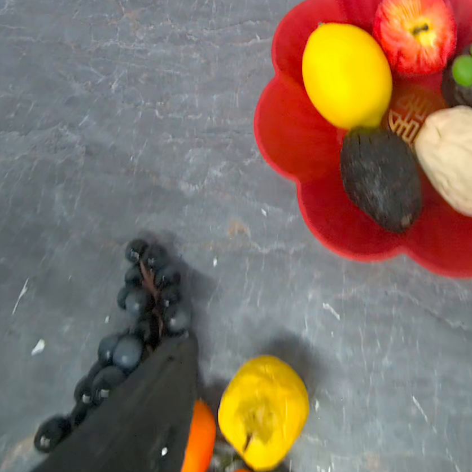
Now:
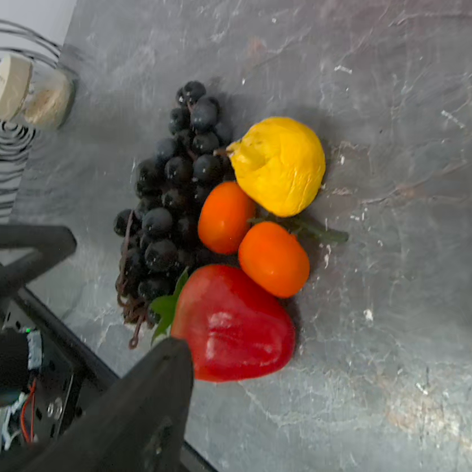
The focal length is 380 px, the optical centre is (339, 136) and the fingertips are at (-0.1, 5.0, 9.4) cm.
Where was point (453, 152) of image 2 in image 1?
[416, 439]
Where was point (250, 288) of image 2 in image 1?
out of view
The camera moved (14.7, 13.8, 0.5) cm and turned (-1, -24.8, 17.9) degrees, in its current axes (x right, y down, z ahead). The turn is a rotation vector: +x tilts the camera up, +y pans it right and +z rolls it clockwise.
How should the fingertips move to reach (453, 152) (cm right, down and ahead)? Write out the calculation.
Match in image 1: (416, 439)
Lens distortion: small
With the camera's turn undone = (416, 439) rotated by (1, 24.8, -17.9) degrees = (738, 435)
Shift in x = 738 - 453 = 285 px
Pixels from centre = 738 - 339 = 399 px
Depth = (focal length * move right - pixels from centre * move ahead) / shift = (380 * 14.7 - 399 * 0.5) / 285 = (5586 - 199.5) / 285 = 5386.5 / 285 = 18.9 cm
Right of the camera = (x - centre x) * depth / focal length = (453 - 339) * 18.9 / 380 = 5.7 cm
Down from the camera = (y - centre y) * depth / focal length = (152 - 136) * 18.9 / 380 = 0.8 cm
Offset = (right, down, depth) - fingertips = (5.7, 0.8, 18.9) - (-0.1, 5.0, 9.4) = (5.8, -4.2, 9.5) cm
Between the fingers? no
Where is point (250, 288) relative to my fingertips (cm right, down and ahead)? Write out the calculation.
Match in image 1: out of view, so can't triangulate
Depth by eye ≈ 21.9 cm
Right of the camera ≈ -5.1 cm
Down from the camera ≈ 8.2 cm
Offset = (right, down, depth) - fingertips = (-5.1, 8.2, 21.9) - (-0.1, 5.0, 9.4) = (-5.0, 3.2, 12.5) cm
Between the fingers? no
